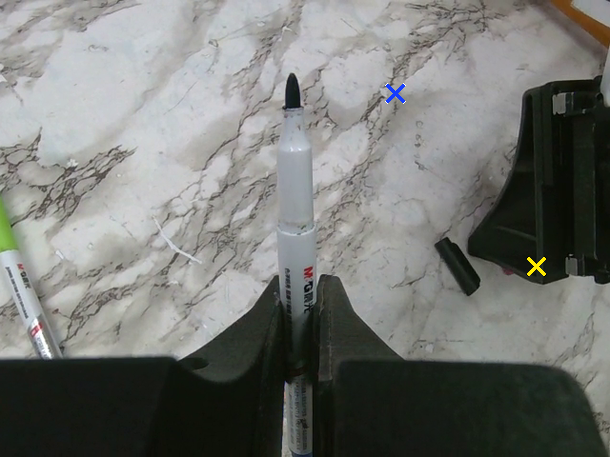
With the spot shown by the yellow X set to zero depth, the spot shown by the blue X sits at 9.6 cm.
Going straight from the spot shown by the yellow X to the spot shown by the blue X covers 16.9 cm.
